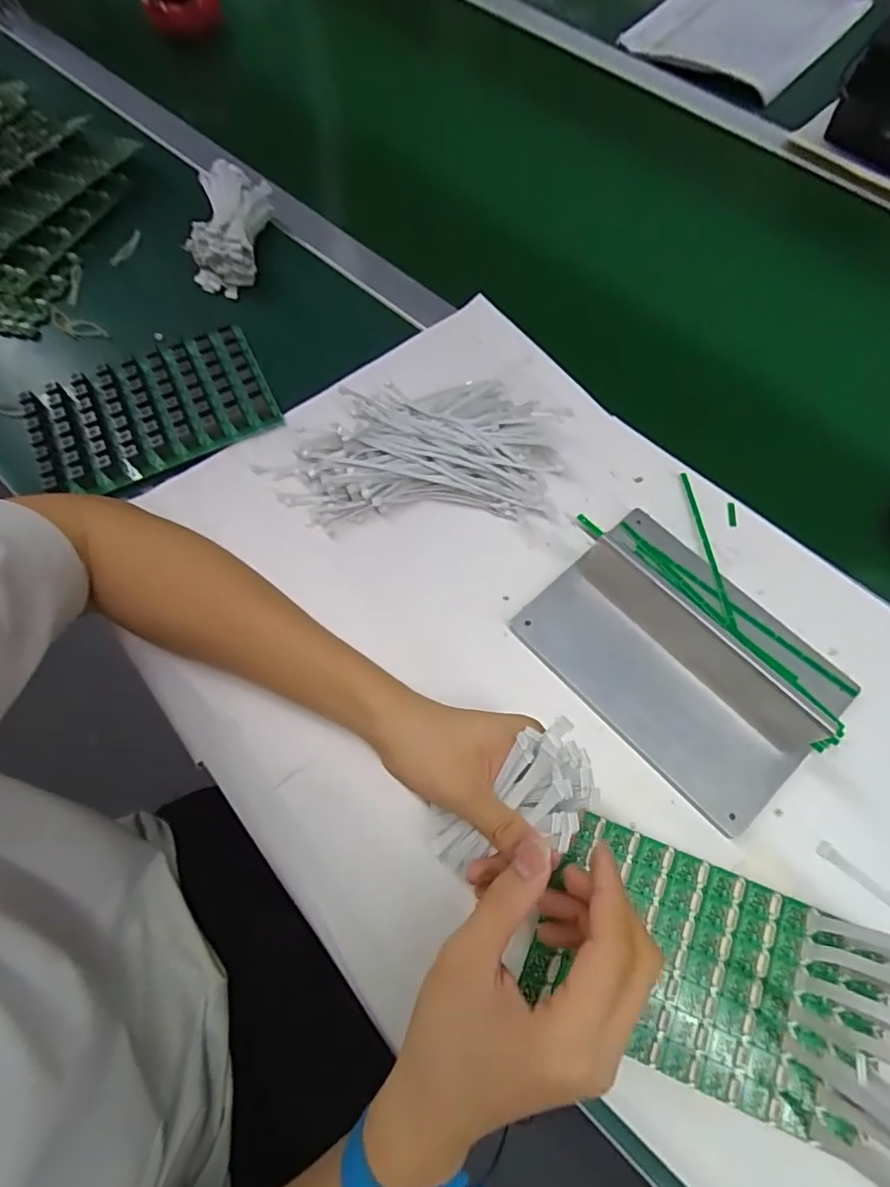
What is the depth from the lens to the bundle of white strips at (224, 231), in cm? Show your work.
Edge pixels: (239, 166), (214, 295)
Physical size across the view ≈ 11.7 cm
Size in pixels = √((239 − 214)² + (295 − 166)²) = 131 px
Focal length ≈ 540 px
Depth = focal length × physical size ÷ size in pixels = 540 × 11.7 ÷ 131 = 48.2 cm
